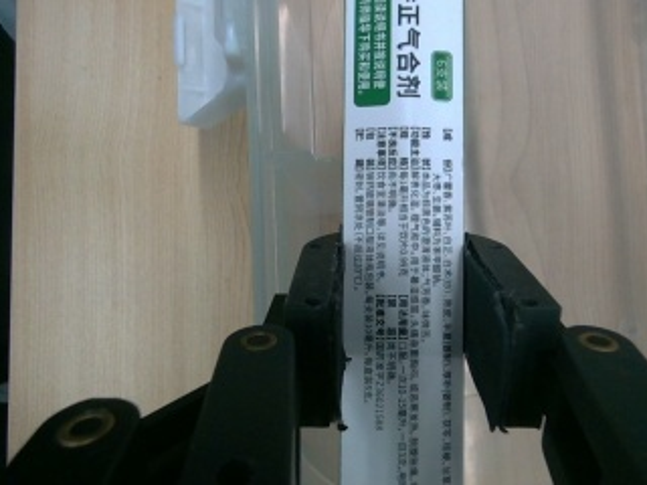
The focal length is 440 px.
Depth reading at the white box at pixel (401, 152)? About 3.8 inches.
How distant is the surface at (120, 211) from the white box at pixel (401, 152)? About 6.9 inches.
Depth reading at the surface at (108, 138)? About 9.1 inches.
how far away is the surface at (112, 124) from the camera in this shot About 9.1 inches.
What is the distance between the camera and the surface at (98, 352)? About 8.8 inches.
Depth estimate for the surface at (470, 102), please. About 8.4 inches.
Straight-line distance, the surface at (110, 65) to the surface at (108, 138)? About 1.5 inches.
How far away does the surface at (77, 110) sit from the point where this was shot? About 9.2 inches.
